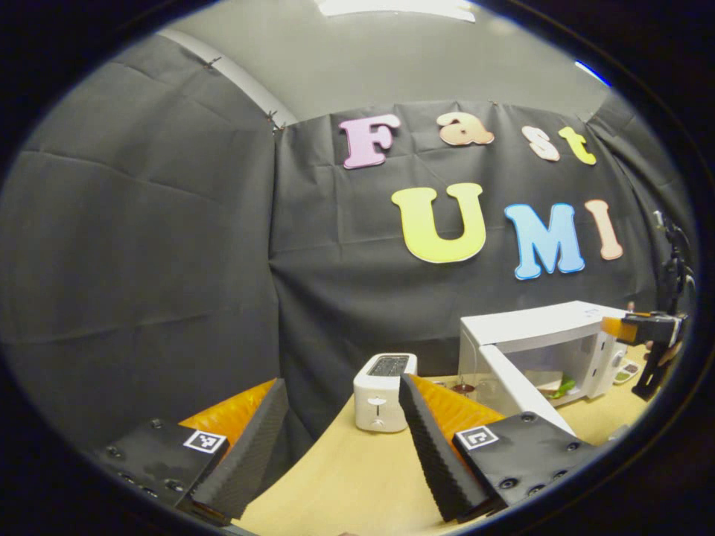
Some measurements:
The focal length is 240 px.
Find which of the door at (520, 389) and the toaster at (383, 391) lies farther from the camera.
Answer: That's the toaster.
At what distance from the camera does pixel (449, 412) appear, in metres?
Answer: Pixel (449, 412) sits about 0.088 metres away.
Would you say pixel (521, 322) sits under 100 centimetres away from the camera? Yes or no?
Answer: yes
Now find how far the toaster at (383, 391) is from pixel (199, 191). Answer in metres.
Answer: Around 0.775 metres, point to point.
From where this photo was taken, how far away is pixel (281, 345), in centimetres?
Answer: 85.0 centimetres, roughly.
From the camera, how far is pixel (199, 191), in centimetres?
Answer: About 56.3 centimetres from the camera.
